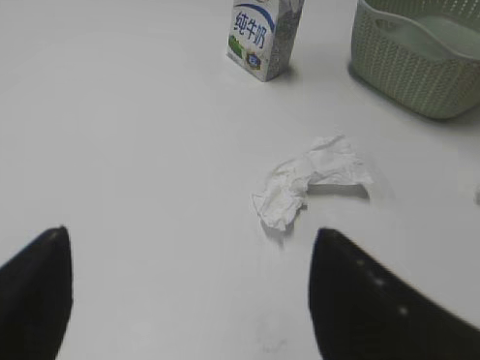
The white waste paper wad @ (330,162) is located 13.3 inches from the end effector's fingertips.
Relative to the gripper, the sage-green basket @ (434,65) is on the right.
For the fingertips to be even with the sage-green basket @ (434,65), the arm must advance 13.2 inches.
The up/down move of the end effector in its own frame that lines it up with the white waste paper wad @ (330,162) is 3.9 inches down.
